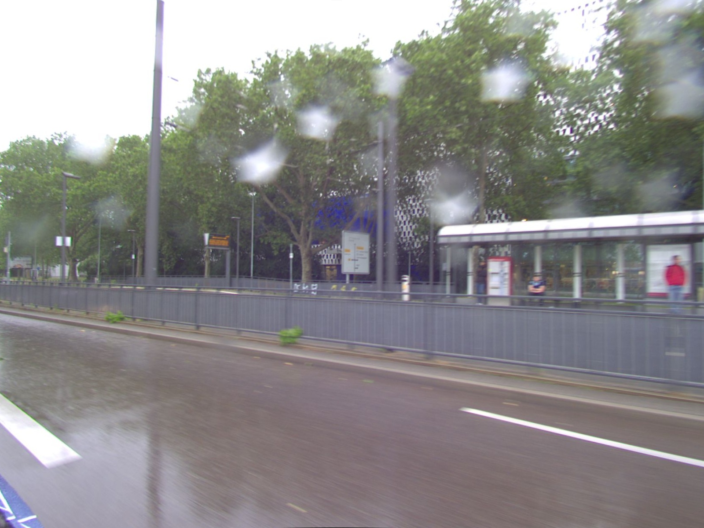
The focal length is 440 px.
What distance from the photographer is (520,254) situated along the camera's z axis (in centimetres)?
1792

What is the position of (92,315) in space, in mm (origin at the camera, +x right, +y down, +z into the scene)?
(-7614, 1474, 12646)

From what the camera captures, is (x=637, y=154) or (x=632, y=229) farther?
(x=637, y=154)

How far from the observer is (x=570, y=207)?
26.8 m

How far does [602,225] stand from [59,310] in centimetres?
1813

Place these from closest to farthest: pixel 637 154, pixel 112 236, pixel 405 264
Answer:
pixel 637 154, pixel 405 264, pixel 112 236

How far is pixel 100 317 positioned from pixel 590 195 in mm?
25052

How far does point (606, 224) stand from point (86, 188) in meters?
53.9

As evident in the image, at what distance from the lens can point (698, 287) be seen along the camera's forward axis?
48.0 feet

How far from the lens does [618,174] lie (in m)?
23.7

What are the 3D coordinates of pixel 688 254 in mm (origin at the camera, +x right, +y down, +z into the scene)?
(11093, -300, 14817)

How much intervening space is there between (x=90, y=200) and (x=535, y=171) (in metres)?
48.3

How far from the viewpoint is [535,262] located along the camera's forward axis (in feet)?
58.0

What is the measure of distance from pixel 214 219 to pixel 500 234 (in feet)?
94.5

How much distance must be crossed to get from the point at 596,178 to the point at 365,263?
665 inches

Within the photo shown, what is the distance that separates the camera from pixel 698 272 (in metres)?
14.6

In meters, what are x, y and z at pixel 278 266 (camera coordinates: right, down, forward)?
(-9.18, 0.29, 54.70)

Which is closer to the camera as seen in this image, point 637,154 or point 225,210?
point 637,154

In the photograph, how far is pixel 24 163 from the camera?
62.2 meters

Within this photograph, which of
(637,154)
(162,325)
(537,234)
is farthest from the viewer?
(637,154)

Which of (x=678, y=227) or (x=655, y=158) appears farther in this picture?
(x=655, y=158)

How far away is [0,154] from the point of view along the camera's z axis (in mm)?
63282

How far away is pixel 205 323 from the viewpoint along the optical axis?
372 inches
